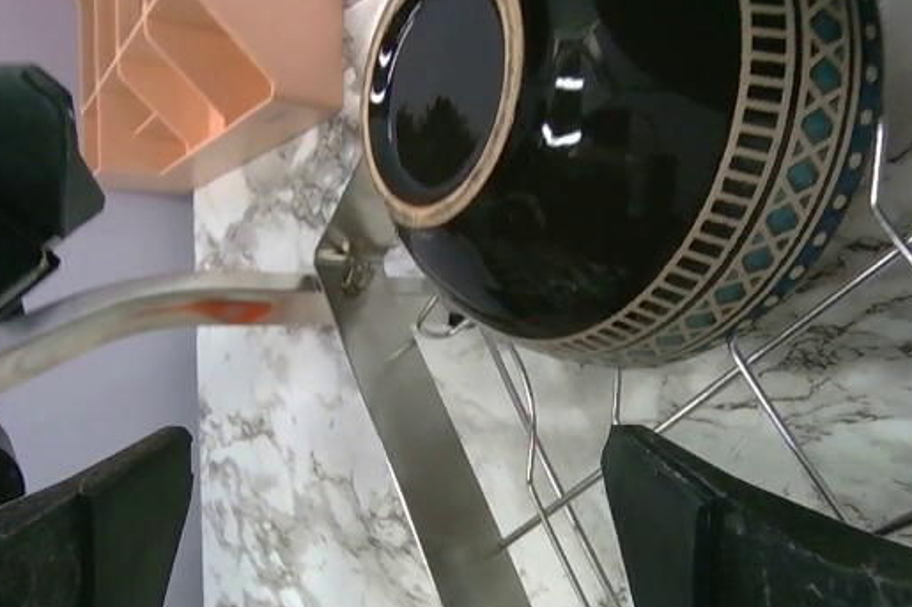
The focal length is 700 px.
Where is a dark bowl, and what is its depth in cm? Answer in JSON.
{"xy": [622, 119], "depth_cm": 11.4}
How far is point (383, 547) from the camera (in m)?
0.373
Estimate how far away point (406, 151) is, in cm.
14.1
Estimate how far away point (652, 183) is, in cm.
11.6
